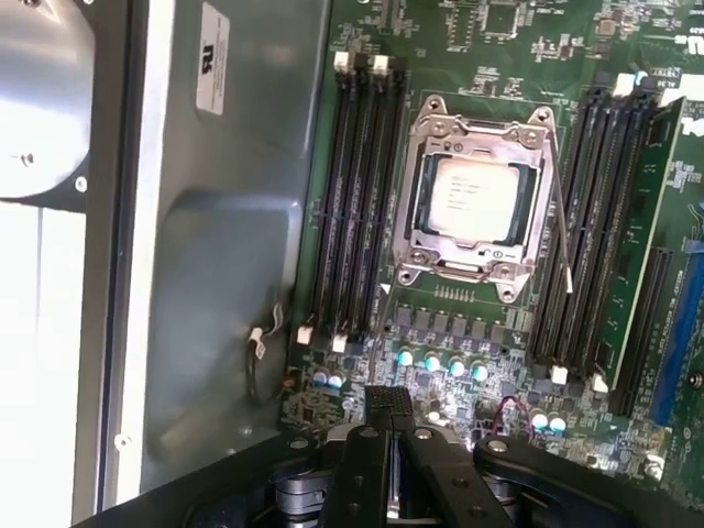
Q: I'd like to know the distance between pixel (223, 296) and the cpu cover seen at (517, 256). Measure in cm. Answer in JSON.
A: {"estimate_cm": 14.7}
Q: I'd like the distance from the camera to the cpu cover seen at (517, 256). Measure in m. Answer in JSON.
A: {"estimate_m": 0.226}
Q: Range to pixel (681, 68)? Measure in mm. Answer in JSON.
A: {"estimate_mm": 208}
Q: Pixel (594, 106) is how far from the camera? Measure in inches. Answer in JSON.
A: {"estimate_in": 8.3}
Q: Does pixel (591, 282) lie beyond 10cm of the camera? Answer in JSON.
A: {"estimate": true}
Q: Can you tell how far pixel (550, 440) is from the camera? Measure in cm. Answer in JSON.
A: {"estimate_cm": 24.1}
